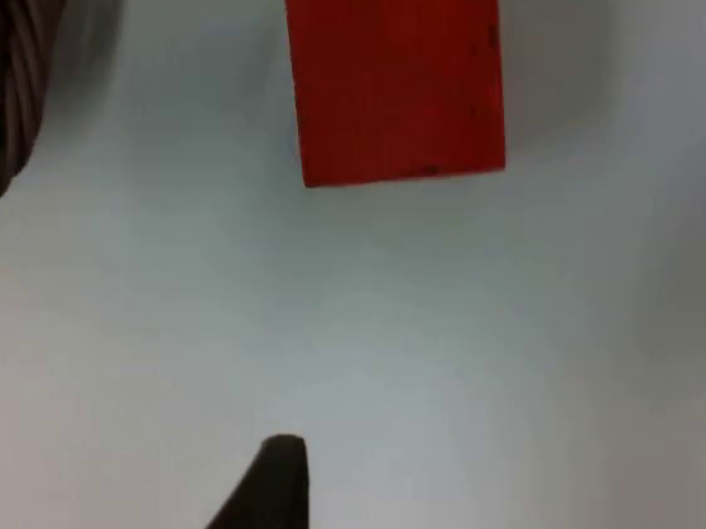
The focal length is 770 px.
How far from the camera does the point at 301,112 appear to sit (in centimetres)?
18.2

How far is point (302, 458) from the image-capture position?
10.6cm

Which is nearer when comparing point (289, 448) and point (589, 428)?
point (289, 448)

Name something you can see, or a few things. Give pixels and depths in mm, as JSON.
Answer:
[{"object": "red cube", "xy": [397, 71], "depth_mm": 179}]

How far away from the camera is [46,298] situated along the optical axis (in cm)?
24.2

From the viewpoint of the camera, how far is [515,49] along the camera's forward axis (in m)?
0.225

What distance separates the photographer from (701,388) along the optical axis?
0.764ft

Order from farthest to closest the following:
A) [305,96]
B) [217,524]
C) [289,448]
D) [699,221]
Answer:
[699,221], [305,96], [289,448], [217,524]

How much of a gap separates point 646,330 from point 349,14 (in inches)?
5.06

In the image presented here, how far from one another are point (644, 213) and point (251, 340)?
123mm

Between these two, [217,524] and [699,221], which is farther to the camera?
[699,221]

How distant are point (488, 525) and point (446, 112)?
134 mm

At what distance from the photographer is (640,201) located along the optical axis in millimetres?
227

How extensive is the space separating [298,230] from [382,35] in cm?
7.4

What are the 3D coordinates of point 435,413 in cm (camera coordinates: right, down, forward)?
(2.5, 4.6, 23.9)

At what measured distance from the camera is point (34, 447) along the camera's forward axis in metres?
0.248

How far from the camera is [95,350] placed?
243 millimetres

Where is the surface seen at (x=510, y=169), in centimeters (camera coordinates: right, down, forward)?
(4.7, -2.8, 22.9)
